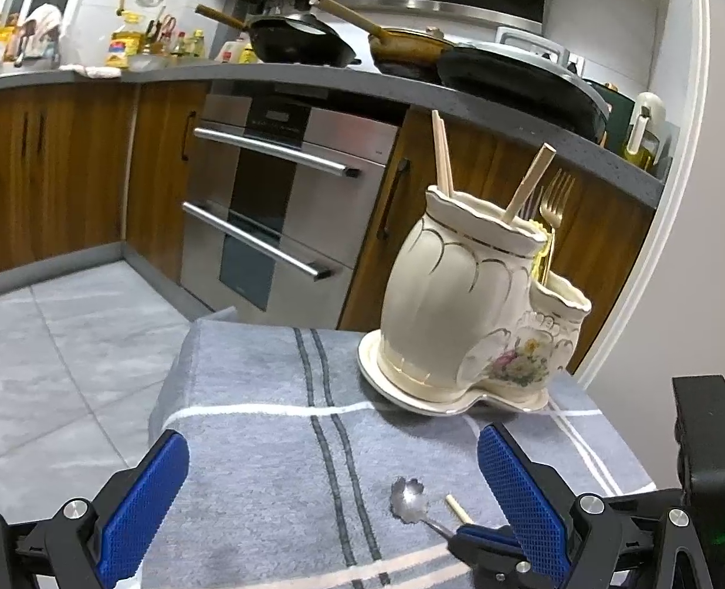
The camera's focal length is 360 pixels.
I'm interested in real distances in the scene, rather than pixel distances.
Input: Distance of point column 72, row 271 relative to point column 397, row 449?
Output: About 1.454 m.
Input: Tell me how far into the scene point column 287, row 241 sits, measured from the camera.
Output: About 0.771 m.
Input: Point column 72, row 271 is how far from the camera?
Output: About 1.082 m.
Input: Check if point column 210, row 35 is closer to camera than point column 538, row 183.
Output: No.
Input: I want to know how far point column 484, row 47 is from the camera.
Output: About 0.434 m.
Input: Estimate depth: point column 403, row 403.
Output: About 0.234 m.
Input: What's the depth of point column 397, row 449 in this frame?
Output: About 0.222 m.
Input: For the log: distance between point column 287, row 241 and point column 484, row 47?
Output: About 0.553 m.
